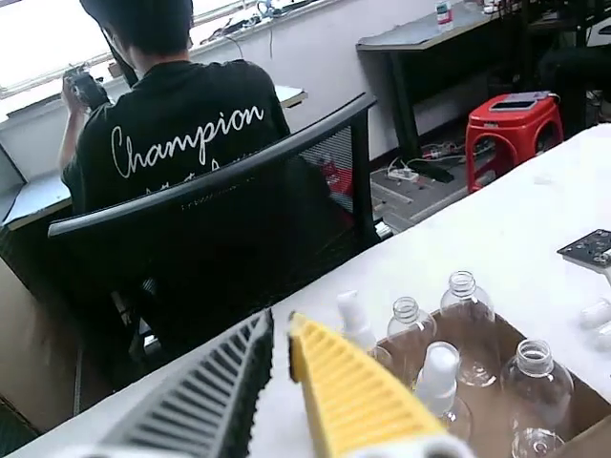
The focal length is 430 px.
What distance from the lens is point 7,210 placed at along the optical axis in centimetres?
153.4

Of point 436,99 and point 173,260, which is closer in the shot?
point 173,260

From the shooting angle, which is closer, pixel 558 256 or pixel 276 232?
pixel 558 256

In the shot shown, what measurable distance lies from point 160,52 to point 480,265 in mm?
622

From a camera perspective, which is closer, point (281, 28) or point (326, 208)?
point (326, 208)

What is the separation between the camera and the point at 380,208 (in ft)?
6.842

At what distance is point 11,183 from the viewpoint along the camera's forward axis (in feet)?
5.854

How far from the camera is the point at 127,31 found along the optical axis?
2.342 ft

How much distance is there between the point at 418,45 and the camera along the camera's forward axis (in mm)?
1823

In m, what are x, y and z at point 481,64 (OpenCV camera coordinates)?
(0.930, -0.882, 2.301)

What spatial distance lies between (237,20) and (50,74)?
2.827ft

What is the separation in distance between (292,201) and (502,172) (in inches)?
58.42

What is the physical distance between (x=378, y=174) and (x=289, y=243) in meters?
1.768

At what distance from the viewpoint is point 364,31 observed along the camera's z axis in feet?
7.094

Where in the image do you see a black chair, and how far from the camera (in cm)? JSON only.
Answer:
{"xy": [221, 191], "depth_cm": 53.4}

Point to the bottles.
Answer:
[441, 366]

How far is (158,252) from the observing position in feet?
1.959

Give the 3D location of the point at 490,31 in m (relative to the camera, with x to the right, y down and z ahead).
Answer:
(0.887, -0.964, 2.092)

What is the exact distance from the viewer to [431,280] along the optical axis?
1.690 ft
